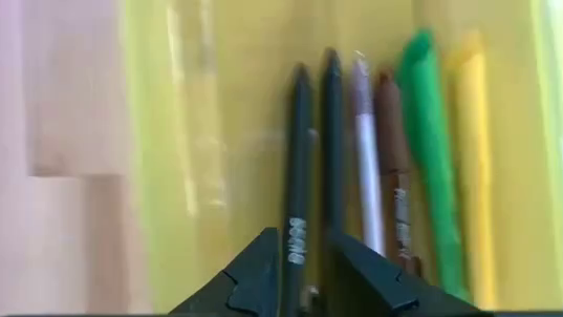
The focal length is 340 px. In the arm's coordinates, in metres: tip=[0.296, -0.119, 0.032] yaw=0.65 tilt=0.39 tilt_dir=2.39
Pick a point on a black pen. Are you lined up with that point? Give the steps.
Black pen: pixel (294, 231)
Where the gripper would land: (306, 235)
Error right in the picture ≈ -0.005 m
Error up in the picture ≈ 0.001 m
Picture right, in the arm's axes = (cos(yaw), sin(yaw)) = (cos(0.65), sin(0.65)) = (0.796, 0.605)
Picture up, in the arm's axes = (-sin(yaw), cos(yaw)) = (-0.605, 0.796)
Move = error right × picture right + error up × picture up = -0.005 × (0.796, 0.605) + 0.001 × (-0.605, 0.796) = (-0.005, -0.002) m
Target = tip + move = (0.296, -0.119) + (-0.005, -0.002) = (0.291, -0.121) m
Distance to move = √((-0.005)² + (-0.002)²) = 0.005 m
Lined up (within 0.02 m)? 0.005 < 0.02, so yes
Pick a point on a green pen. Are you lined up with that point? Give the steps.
Green pen: pixel (427, 127)
Where the gripper would land: (306, 235)
Error right in the picture ≈ 0.049 m
Error up in the picture ≈ 0.043 m
Picture right, in the arm's axes = (cos(yaw), sin(yaw)) = (cos(0.65), sin(0.65)) = (0.796, 0.605)
Picture up, in the arm's axes = (-sin(yaw), cos(yaw)) = (-0.605, 0.796)
Move = error right × picture right + error up × picture up = 0.049 × (0.796, 0.605) + 0.043 × (-0.605, 0.796) = (0.013, 0.064) m
Target = tip + move = (0.296, -0.119) + (0.013, 0.064) = (0.309, -0.055) m
Distance to move = √(0.013² + 0.064²) = 0.065 m
Lined up (within 0.02 m)? 0.065 ≥ 0.02, so no
